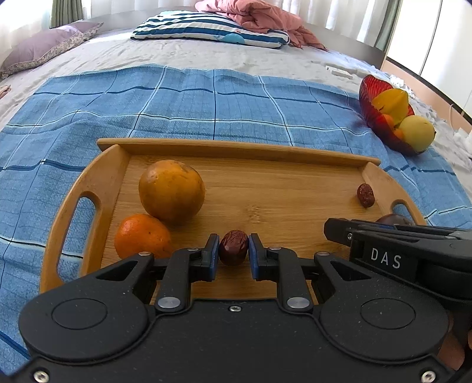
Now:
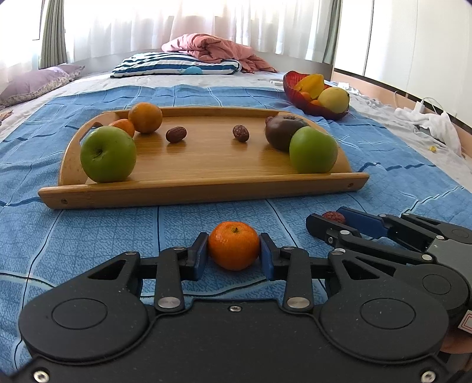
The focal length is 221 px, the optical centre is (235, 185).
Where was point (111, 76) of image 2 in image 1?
[132, 37]
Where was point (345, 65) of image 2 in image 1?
[400, 57]
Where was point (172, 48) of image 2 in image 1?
[208, 8]
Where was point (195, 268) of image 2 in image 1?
on the gripper
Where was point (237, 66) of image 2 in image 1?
[286, 40]
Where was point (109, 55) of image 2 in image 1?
[133, 11]
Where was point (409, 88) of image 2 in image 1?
[467, 107]
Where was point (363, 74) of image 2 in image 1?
[420, 73]
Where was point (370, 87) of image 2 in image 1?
[426, 90]
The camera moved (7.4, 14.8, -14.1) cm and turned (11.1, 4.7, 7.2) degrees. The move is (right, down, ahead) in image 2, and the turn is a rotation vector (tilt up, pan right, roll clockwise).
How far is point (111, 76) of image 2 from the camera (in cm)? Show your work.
In image 1: (132, 37)
Lens distortion: too large to triangulate
Estimated depth ≈ 97.8 cm
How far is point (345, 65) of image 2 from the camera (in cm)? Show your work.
In image 1: (400, 57)
Lens distortion: too large to triangulate
Estimated depth ≈ 136.5 cm
